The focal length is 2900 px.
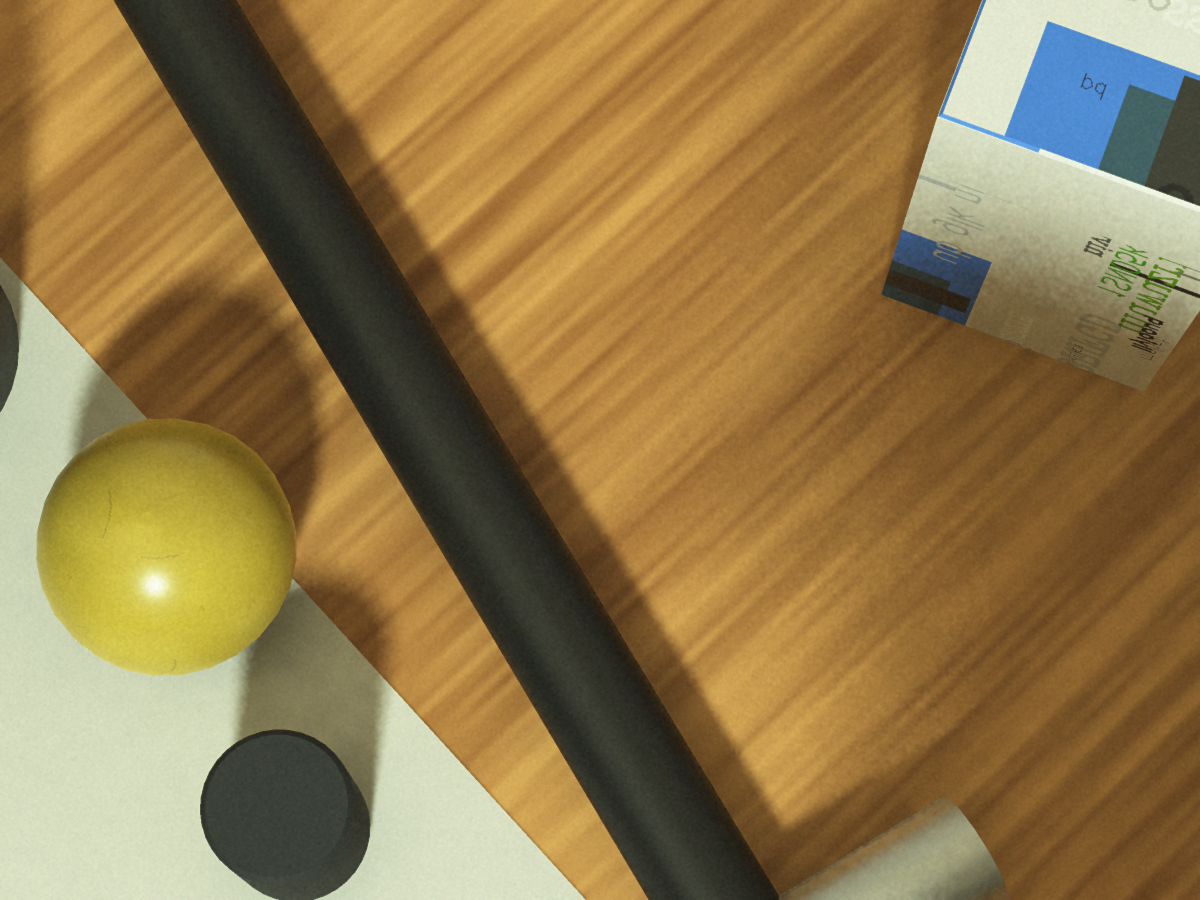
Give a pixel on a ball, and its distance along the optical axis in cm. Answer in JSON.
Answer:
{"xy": [166, 547], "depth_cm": 61.1}

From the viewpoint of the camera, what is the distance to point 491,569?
64.2 centimetres

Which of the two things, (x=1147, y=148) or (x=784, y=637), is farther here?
(x=784, y=637)

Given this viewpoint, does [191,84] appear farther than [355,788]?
Yes

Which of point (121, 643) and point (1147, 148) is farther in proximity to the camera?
point (121, 643)

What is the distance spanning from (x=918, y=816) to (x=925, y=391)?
0.339 feet

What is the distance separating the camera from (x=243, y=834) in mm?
608

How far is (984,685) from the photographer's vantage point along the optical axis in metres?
0.661

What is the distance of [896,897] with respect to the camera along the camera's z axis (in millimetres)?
623

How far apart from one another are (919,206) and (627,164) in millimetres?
97

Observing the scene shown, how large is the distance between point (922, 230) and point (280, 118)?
0.151m

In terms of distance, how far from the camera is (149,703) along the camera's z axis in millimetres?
660

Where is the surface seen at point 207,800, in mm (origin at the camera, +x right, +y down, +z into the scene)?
(-83, 74, 610)

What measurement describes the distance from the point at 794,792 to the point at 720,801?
0.078 feet

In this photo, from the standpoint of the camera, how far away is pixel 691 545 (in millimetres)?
669

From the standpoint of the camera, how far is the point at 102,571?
0.613 metres

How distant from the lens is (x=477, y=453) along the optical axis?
649 mm

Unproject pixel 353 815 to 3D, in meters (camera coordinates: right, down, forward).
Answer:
(-0.052, 0.077, 0.610)
